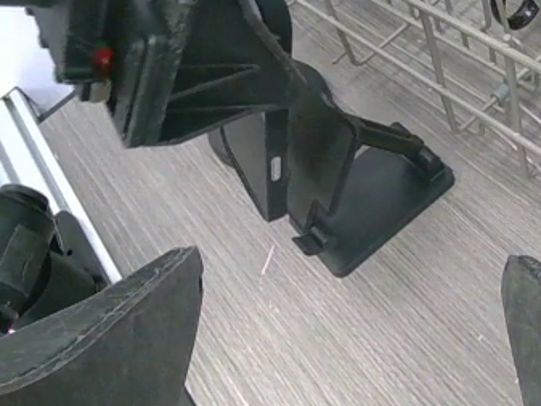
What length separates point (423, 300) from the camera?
409mm

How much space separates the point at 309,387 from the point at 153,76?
0.882 ft

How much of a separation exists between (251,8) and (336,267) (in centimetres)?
25.9

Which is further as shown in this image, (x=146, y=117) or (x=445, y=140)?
(x=445, y=140)

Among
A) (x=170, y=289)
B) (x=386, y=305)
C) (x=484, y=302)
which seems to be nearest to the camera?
(x=170, y=289)

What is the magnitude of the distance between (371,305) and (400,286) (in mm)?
24

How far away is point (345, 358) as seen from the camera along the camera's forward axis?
16.24 inches

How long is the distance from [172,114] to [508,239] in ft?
0.848

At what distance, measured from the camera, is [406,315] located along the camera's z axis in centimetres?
40.9

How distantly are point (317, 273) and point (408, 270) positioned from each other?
67mm

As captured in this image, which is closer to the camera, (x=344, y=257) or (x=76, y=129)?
(x=344, y=257)

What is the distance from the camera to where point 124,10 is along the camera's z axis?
8.36 inches

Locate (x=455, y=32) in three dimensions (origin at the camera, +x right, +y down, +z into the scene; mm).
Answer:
(154, -143, 510)

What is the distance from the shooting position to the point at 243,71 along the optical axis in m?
0.244

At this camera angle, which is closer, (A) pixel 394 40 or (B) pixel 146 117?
(B) pixel 146 117

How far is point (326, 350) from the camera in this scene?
421mm

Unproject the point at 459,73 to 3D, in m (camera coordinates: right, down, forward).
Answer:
(0.151, -0.104, 0.488)

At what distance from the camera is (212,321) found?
0.470 metres

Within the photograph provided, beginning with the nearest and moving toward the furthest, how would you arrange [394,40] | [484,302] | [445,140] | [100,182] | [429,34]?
[429,34] < [484,302] < [445,140] < [394,40] < [100,182]

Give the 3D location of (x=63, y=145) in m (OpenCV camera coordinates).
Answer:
(-0.199, -0.056, 0.643)

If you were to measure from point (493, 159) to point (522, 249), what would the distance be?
75 mm

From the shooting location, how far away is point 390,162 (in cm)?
46.4

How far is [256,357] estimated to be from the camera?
441 mm
